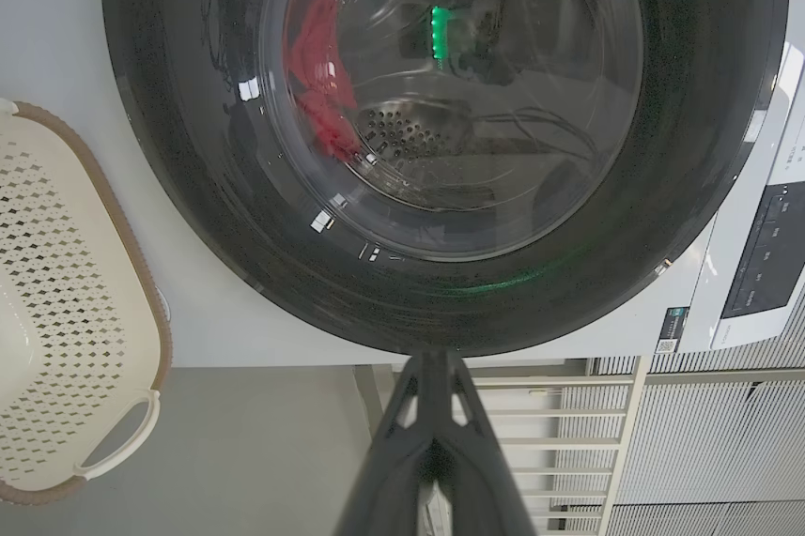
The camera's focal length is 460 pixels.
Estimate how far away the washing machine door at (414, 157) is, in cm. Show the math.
Physical size ≈ 47.3 cm
Edge pixels: (147, 157), (744, 157)
Apparent size = 744 − 147 = 597 px
Distance = focal length × physical size ÷ apparent size = 460 × 47.3 ÷ 597 = 36.4 cm
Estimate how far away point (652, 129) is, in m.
0.36
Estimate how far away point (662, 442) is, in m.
2.16
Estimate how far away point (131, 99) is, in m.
0.34
